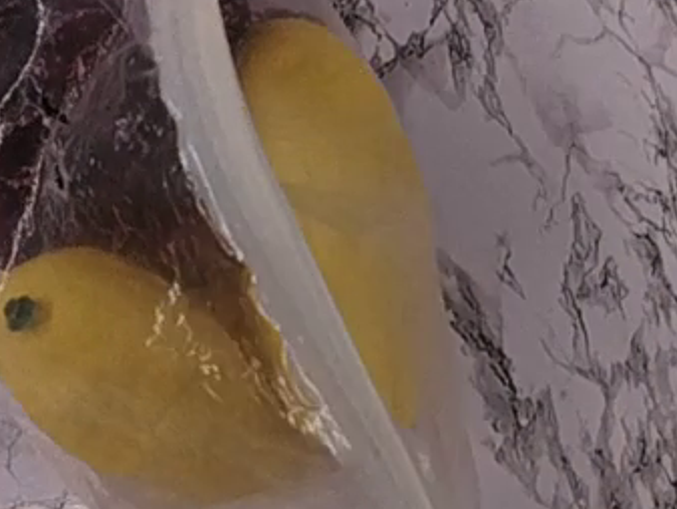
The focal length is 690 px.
How far does the camera sit from point x=573, y=288? Answer in a sentence. Answer: From the viewpoint of this photo, point x=573, y=288 is 361 mm away.
How far does the camera sit from point x=173, y=310? Answer in a sentence. Answer: From the viewpoint of this photo, point x=173, y=310 is 115 mm away.
How far does the camera sit from point x=581, y=238? Answer in a sentence. Answer: From the viewpoint of this photo, point x=581, y=238 is 372 mm away.
How far does the camera sit from point x=673, y=377? Answer in a sentence. Answer: From the viewpoint of this photo, point x=673, y=377 is 357 mm away.
How far does the camera sit from point x=93, y=310? Answer in a sentence. Answer: From the viewpoint of this photo, point x=93, y=310 is 116 mm away.
How far does the camera sit from point x=366, y=55? Answer in a sentence. Answer: From the viewpoint of this photo, point x=366, y=55 is 381 mm away.
What's the depth of point x=483, y=439 in this frame? Answer in a sentence. Answer: The depth of point x=483, y=439 is 328 mm.
How far would I have to move to get from point x=673, y=377 to point x=173, y=310 in a straight line? Answer in a sentence. Answer: From point x=673, y=377 to point x=173, y=310 it is 331 mm.
